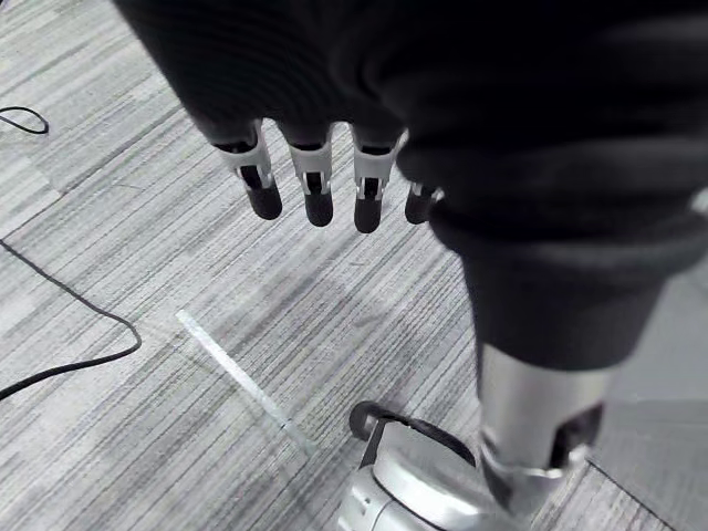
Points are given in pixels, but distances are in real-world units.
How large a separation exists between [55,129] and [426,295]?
81.1 cm

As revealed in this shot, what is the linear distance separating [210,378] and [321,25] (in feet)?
1.861

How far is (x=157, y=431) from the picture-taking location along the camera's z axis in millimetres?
512

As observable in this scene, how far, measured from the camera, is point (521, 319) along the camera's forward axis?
0.078 m

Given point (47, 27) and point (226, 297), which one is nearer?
point (226, 297)

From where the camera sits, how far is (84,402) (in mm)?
520

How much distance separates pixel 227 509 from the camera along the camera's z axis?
19.16 inches

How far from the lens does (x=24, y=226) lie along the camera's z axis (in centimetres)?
61.1

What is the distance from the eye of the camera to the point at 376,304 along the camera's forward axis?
22.76 inches

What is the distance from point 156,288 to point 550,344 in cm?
64.0

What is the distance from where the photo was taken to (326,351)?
0.553 meters

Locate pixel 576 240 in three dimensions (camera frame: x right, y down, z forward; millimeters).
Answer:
(33, -6, 51)

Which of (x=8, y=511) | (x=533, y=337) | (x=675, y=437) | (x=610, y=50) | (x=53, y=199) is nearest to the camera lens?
(x=610, y=50)

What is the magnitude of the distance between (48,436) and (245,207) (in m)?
0.467

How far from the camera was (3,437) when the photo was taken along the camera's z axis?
502mm

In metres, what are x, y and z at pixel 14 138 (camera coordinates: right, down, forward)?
(-0.700, -0.282, 0.666)

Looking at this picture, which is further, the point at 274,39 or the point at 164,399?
the point at 164,399

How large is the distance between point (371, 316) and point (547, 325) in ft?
1.637

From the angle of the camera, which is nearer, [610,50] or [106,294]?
[610,50]

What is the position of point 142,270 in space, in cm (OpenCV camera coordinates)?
(-38.8, -1.4, 59.2)

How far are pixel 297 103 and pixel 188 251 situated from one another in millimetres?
573

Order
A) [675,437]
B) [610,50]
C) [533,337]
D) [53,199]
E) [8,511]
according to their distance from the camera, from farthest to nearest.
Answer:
[53,199], [8,511], [675,437], [533,337], [610,50]

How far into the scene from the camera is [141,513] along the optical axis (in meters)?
0.482
